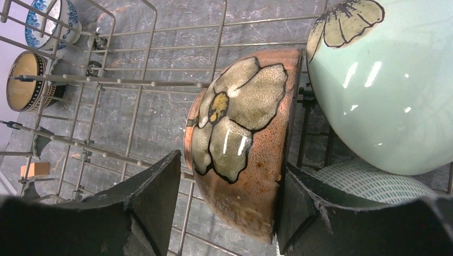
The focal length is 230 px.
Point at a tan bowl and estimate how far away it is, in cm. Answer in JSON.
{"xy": [236, 133], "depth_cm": 10.9}
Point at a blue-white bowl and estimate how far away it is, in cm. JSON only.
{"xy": [63, 13], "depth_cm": 39.6}
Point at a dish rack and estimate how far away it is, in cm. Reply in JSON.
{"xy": [184, 78], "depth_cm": 31.9}
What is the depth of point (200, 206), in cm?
28.5
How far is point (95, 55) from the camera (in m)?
0.422
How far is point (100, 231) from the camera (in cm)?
5.4
